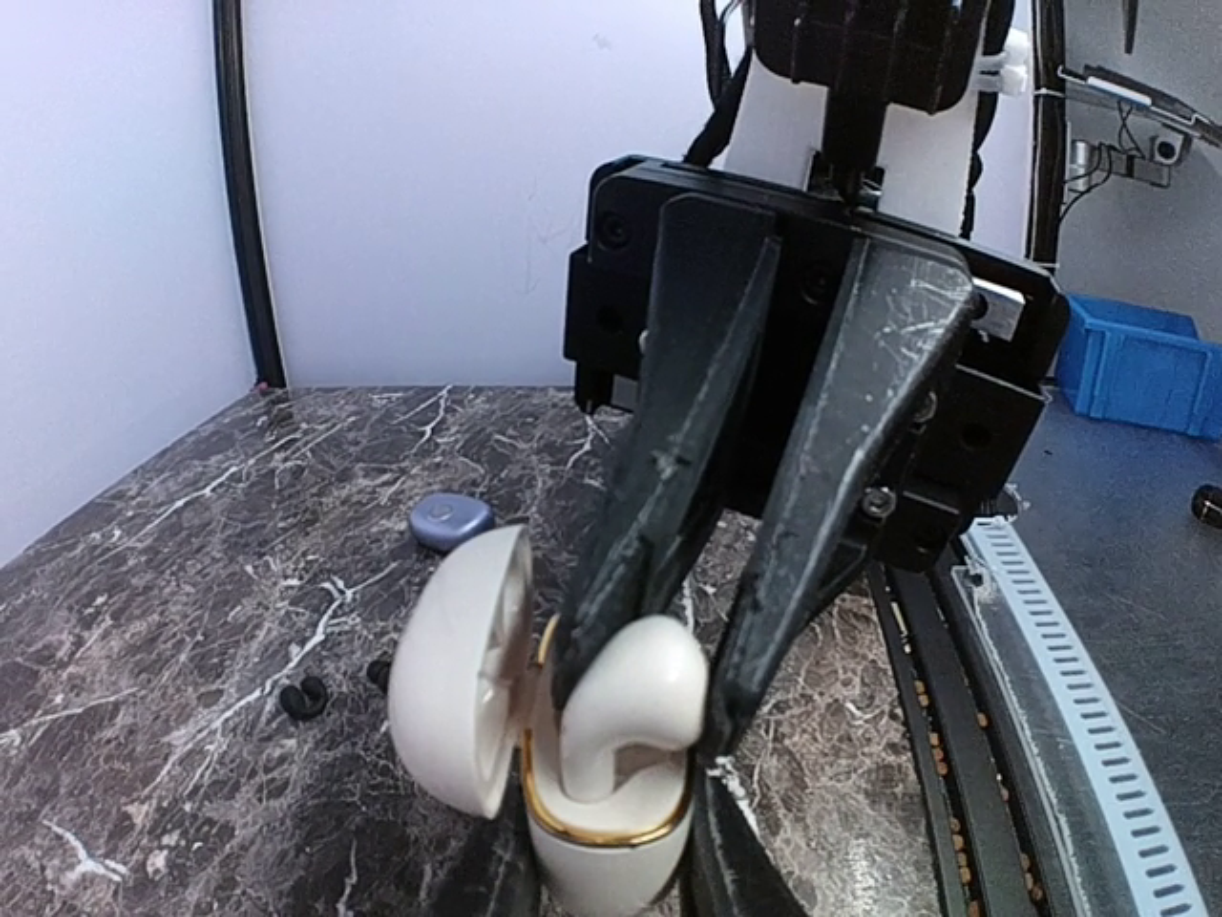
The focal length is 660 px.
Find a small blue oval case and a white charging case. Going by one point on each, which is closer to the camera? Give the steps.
Small blue oval case: pixel (447, 520), depth ≈ 43.7 cm
White charging case: pixel (468, 696), depth ≈ 6.8 cm
Compare the depths: 6.8 < 43.7
Closer to the camera: white charging case
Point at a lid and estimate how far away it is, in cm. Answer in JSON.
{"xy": [464, 644], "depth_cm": 7.3}
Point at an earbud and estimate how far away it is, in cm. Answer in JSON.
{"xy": [642, 692], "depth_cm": 6.6}
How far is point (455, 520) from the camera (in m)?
0.436
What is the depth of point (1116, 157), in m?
0.549
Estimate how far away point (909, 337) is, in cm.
8.5
